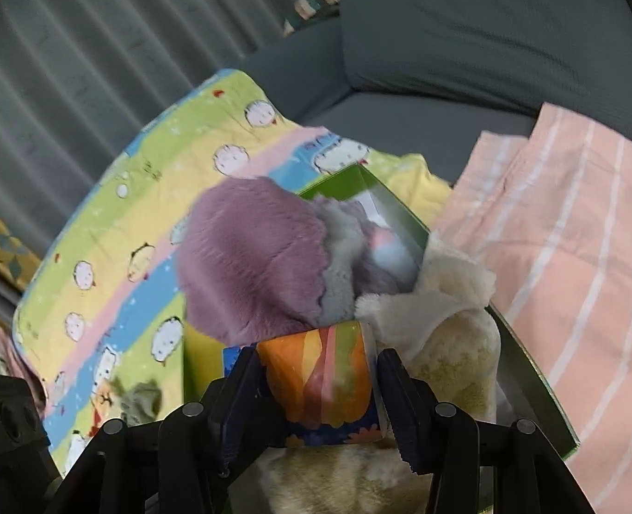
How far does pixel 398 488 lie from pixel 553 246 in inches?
8.33

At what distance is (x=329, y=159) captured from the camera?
0.443 meters

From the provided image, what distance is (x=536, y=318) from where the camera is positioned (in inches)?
6.12

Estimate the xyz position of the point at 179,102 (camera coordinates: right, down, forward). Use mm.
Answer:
(-335, -391, 577)

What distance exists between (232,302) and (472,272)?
4.63 inches

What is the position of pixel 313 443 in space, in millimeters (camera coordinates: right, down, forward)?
(-1, 78, 101)

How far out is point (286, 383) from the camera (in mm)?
110

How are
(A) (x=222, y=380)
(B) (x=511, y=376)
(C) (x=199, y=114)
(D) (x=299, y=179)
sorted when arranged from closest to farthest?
(A) (x=222, y=380)
(B) (x=511, y=376)
(D) (x=299, y=179)
(C) (x=199, y=114)

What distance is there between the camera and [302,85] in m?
0.621

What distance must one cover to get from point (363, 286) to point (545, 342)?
0.457 feet

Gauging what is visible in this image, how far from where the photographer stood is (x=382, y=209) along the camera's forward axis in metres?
0.261

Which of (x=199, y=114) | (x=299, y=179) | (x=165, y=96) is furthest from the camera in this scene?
(x=165, y=96)

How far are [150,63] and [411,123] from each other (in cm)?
93.1

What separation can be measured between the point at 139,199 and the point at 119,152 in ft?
1.567

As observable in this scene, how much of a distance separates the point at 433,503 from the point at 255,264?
0.117 m

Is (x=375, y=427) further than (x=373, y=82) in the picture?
No

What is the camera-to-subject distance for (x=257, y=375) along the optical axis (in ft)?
0.343

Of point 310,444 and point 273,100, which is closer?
point 310,444

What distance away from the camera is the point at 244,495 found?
13.6 cm

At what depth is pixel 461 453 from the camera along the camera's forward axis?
52mm

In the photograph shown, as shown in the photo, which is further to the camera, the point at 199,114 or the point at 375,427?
the point at 199,114

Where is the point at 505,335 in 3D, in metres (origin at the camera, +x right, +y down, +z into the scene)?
(0.093, 0.036, 0.113)

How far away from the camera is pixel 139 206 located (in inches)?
21.72
